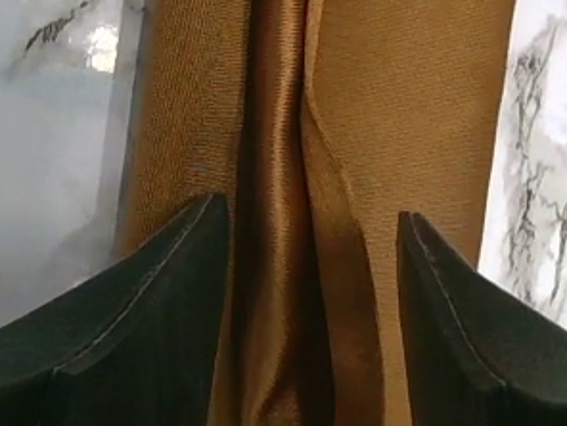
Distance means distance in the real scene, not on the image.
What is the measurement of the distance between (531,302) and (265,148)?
0.13 meters

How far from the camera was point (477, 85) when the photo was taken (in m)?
0.17

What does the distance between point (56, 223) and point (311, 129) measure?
0.174ft

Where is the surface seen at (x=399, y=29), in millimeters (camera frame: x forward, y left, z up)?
(157, -25, 39)

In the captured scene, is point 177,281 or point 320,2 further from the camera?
point 320,2

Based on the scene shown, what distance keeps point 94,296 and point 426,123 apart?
0.306 ft

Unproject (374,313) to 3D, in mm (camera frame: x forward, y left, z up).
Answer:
(163, -20, -21)

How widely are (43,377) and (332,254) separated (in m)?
0.09

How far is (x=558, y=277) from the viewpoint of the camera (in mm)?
240

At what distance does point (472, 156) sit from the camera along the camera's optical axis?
17.9 cm

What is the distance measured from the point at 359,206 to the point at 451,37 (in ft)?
0.14

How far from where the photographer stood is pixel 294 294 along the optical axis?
6.28 inches

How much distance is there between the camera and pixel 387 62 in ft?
0.52

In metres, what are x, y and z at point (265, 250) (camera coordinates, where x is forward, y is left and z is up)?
(0.156, 0.003, -0.007)

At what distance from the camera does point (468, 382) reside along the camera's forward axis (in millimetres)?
70

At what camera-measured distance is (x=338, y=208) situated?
158 mm

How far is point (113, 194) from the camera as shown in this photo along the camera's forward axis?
0.15 meters

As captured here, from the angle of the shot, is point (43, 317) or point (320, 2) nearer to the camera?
point (43, 317)

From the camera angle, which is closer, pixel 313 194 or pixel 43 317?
pixel 43 317

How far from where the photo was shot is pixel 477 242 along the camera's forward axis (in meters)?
0.19

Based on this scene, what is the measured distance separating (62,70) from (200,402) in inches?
2.55
